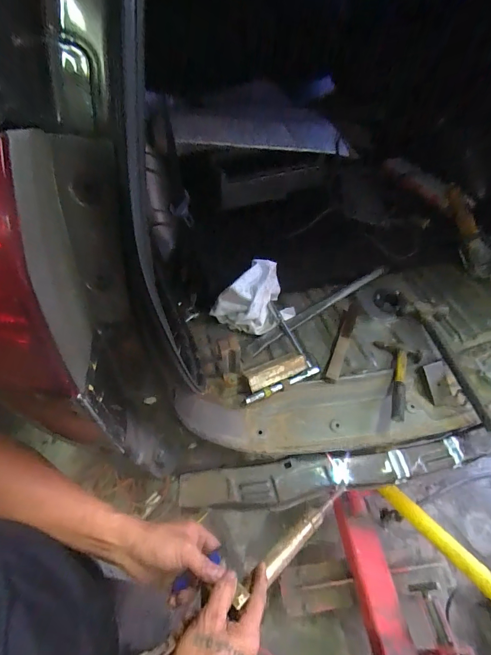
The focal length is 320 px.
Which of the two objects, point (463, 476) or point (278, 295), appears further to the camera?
point (463, 476)

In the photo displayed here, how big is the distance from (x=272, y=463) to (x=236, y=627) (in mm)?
320

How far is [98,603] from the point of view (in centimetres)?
36.4

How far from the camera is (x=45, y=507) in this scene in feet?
1.24

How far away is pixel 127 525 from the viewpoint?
1.319 ft

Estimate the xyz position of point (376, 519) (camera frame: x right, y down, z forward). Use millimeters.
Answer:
(493, 720, 1201)

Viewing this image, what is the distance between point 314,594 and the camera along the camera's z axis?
3.246ft

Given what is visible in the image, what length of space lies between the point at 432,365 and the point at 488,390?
157 mm

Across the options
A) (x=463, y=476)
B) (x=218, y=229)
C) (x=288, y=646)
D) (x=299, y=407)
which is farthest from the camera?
(x=463, y=476)

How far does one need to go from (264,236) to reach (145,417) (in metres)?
0.59

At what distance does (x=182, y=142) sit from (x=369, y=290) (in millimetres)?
646

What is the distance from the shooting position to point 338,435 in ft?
2.14

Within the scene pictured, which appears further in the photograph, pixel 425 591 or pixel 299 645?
pixel 299 645

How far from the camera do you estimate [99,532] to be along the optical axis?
390mm

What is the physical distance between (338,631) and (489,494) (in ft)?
2.61

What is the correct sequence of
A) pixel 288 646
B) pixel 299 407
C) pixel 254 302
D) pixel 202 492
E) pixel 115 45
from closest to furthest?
pixel 115 45, pixel 202 492, pixel 299 407, pixel 254 302, pixel 288 646

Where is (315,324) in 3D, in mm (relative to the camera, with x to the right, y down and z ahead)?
(185, -9, 851)

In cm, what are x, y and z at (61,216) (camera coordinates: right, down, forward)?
(-16.0, -9.6, 27.9)

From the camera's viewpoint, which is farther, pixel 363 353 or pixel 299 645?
pixel 299 645

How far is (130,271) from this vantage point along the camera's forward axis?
31.3 centimetres

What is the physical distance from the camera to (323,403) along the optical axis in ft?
2.30

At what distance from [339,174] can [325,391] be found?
62.9 cm

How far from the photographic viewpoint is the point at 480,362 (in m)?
0.80
